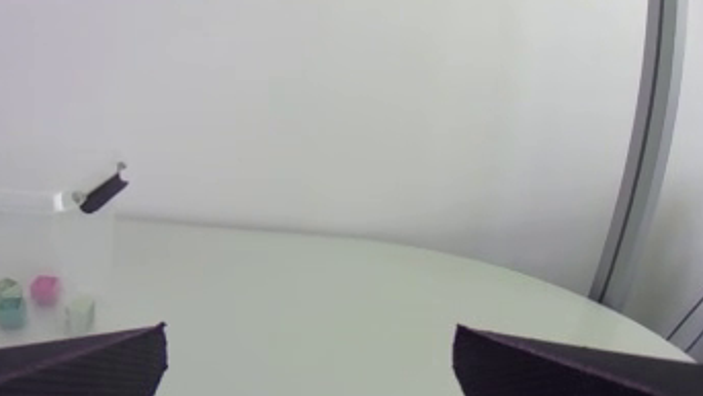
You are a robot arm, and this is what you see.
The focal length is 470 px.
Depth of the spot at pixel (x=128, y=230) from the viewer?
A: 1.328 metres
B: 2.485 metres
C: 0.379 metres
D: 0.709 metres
D
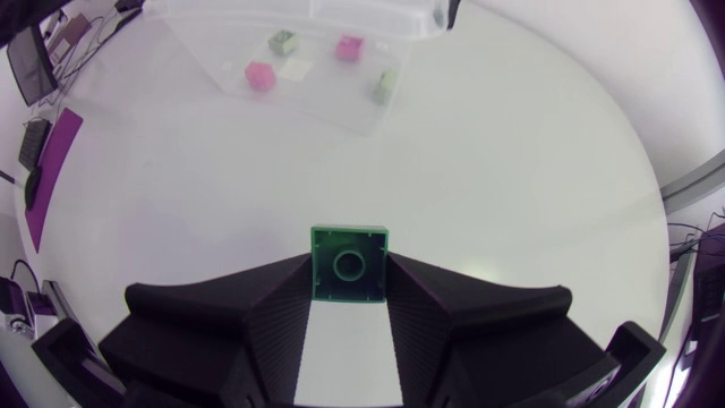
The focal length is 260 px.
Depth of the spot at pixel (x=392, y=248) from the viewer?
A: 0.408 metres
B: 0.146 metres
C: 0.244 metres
C
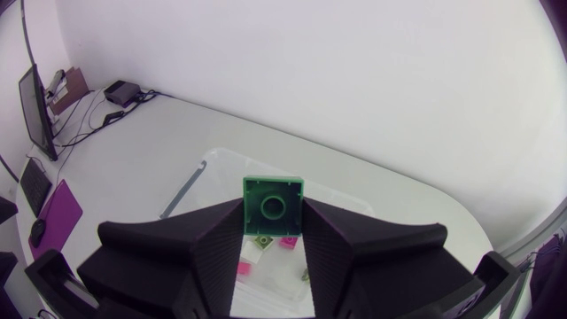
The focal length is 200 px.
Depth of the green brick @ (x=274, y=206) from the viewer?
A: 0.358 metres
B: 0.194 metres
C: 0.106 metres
C
